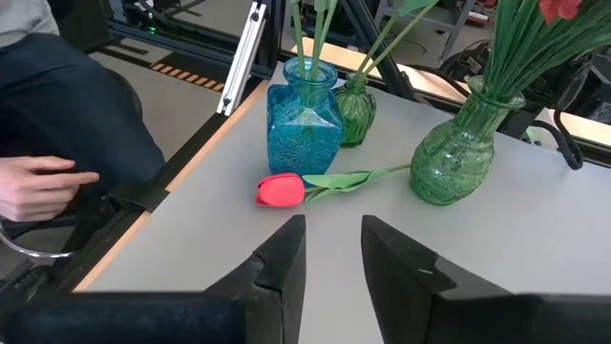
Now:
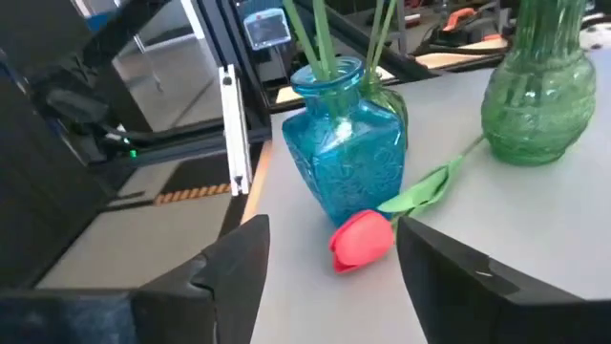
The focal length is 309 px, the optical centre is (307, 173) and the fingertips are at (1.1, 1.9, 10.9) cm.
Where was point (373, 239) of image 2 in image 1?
[288, 193]
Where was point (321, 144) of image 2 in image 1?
[282, 118]
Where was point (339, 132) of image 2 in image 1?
[300, 116]
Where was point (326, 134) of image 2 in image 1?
[289, 113]
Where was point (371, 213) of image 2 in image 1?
[296, 177]
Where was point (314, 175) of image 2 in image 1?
[268, 135]
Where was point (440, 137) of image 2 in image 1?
[386, 149]
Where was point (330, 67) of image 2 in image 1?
[312, 68]
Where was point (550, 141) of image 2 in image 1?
[442, 192]
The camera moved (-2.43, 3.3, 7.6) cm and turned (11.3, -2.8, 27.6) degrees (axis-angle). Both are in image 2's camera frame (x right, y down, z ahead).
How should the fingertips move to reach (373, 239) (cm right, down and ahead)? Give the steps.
In image 1: (288, 193)
Lens distortion: small
Without the rotation = (288, 193) rotated by (-11.3, 2.8, -27.6) degrees = (329, 257)
Shift in x = 329 - 373 = -44 px
Pixels from centre = 329 - 307 = 22 px
Depth = (focal length * move right - pixels from centre * move ahead) / shift = (309 * (-2.43) - 22 * 7.6) / (-44) = (-750.87 - 167.2) / (-44) = -918.07 / (-44) = 20.9 cm
Right of the camera = (x - centre x) * depth / focal length = (373 - 307) * 20.9 / 309 = 4.5 cm
Down from the camera = (y - centre y) * depth / focal length = (239 - 173) * 20.9 / 309 = 4.5 cm
From the fingertips = (right, down, depth) - fingertips = (4.5, 4.5, 20.9) - (1.1, 1.9, 10.9) = (3.4, 2.6, 10.0) cm
Would the fingertips close on that exact spot? no
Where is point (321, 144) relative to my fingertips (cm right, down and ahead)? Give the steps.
In image 1: (282, 118)
Lens distortion: small
Without the rotation = (282, 118) rotated by (-11.3, 2.8, -27.6) degrees = (289, 191)
Shift in y = 191 - 144 = 47 px
Pixels from centre = 191 - 173 = 18 px
Depth = (focal length * move down - pixels from centre * move ahead) / shift = (309 * 3.3 - 18 * 7.6) / 47 = (1019.7 - 136.8) / 47 = 882.9 / 47 = 18.8 cm
Right of the camera = (x - centre x) * depth / focal length = (321 - 307) * 18.8 / 309 = 0.9 cm
Down from the camera = (y - centre y) * depth / focal length = (144 - 173) * 18.8 / 309 = -1.8 cm
From the fingertips = (right, down, depth) - fingertips = (0.9, -1.8, 18.8) - (1.1, 1.9, 10.9) = (-0.2, -3.7, 7.9) cm
Would the fingertips close on that exact spot? no
